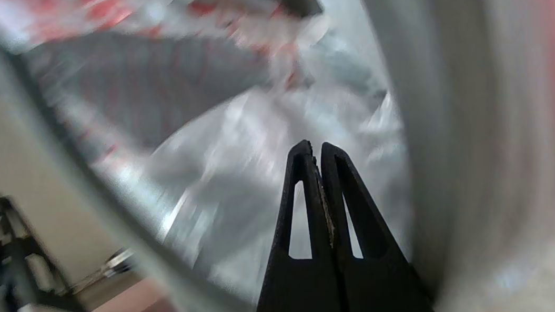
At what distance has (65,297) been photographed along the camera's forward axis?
47.2cm

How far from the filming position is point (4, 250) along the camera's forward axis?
1.710 ft

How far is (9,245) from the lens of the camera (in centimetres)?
51.6

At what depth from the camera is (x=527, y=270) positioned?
1.097 ft

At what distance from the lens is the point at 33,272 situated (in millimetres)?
485
